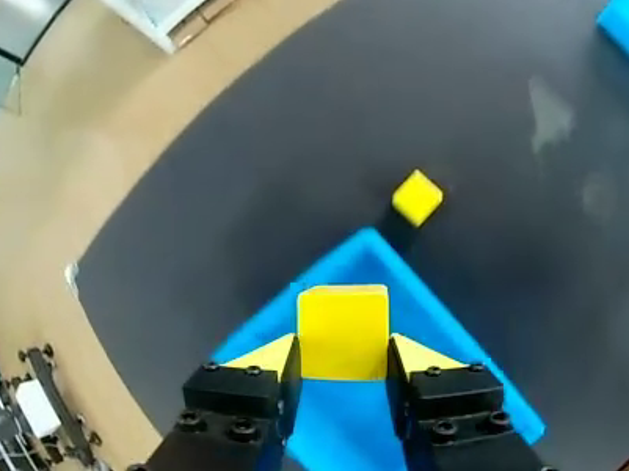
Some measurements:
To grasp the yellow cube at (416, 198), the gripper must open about 3 centimeters.
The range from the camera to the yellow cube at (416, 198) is 26 centimeters.
